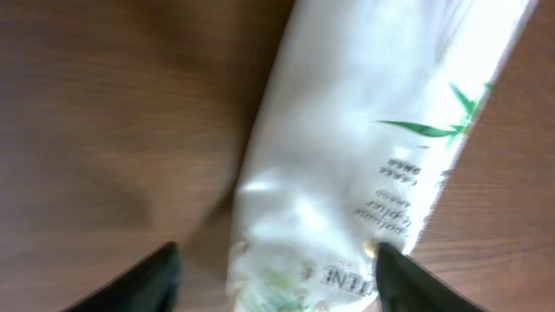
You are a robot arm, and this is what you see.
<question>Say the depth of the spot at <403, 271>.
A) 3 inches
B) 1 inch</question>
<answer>A</answer>
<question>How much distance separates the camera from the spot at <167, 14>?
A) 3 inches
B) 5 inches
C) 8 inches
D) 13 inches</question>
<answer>A</answer>
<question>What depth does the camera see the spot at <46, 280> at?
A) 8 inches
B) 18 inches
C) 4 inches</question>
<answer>C</answer>
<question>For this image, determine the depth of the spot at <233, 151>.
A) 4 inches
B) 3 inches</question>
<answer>A</answer>
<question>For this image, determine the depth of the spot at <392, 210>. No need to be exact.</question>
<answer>3 inches</answer>
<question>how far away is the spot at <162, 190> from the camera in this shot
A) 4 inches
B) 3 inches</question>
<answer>A</answer>
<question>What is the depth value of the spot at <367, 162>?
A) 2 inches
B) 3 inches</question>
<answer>B</answer>
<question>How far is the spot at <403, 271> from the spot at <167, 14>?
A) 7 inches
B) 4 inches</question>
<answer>B</answer>
